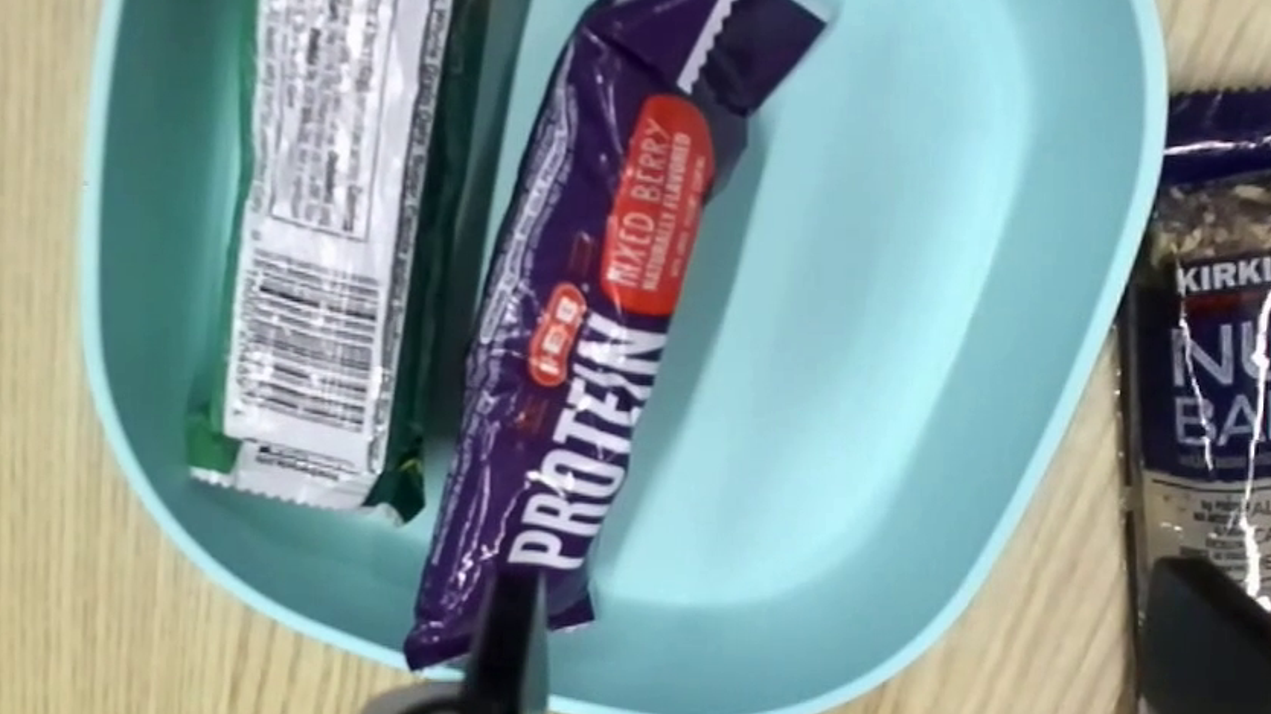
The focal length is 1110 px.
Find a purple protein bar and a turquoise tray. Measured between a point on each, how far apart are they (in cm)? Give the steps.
Purple protein bar: pixel (587, 358), depth ≈ 20.0 cm
Turquoise tray: pixel (869, 404), depth ≈ 23.9 cm
Gap across the image ≈ 5.9 cm
Depth gap = 23.9 − 20.0 = 3.9 cm
Total distance = √(gap across the image² + depth gap²) = √(5.9² + 3.9²) = 7.1 cm
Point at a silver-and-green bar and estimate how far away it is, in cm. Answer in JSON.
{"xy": [322, 251], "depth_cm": 20.1}
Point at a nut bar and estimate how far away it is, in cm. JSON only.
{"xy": [1245, 358], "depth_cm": 21.3}
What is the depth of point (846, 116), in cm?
21.7
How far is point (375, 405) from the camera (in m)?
0.214
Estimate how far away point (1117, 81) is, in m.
0.192
